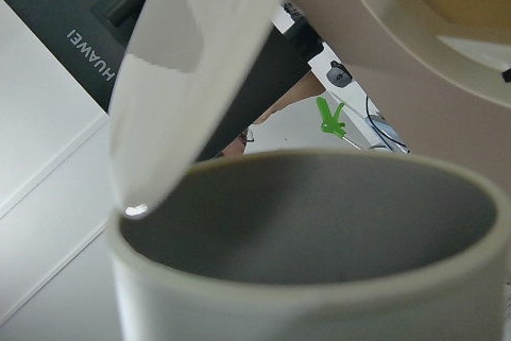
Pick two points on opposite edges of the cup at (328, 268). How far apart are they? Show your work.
Physical size ≈ 7.2 cm
Edges: (115, 268), (504, 268)
Size in the image = 504 − 115 = 389 px
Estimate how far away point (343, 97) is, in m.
1.466
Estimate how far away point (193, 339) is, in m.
0.078
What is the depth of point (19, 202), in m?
2.583
